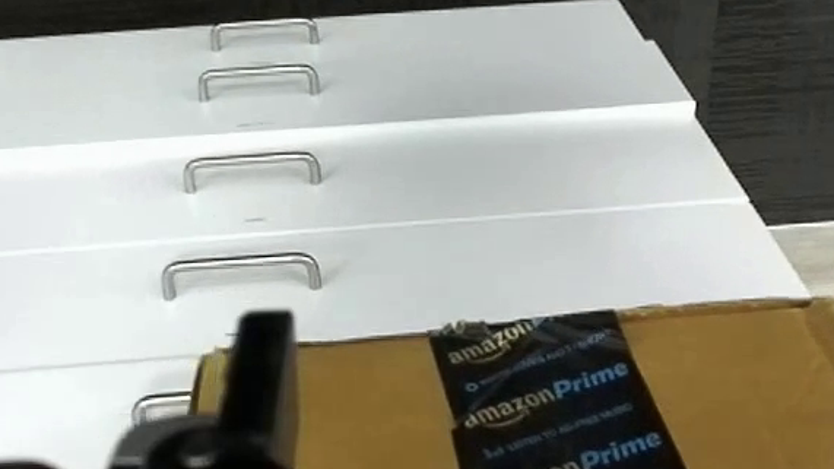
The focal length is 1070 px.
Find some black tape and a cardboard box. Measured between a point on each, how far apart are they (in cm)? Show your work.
Black tape: pixel (564, 446), depth ~ 34.3 cm
Cardboard box: pixel (479, 424), depth ~ 35.4 cm
Offset across the image ~ 2.7 cm
Depth offset = 35.4 - 34.3 = 1.1 cm
Distance = sqrt(offset across the image**2 + depth offset**2) = sqrt(2.7**2 + 1.1**2) = 2.9 cm
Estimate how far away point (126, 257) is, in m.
0.793
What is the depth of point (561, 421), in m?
0.353
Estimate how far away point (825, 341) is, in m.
0.379
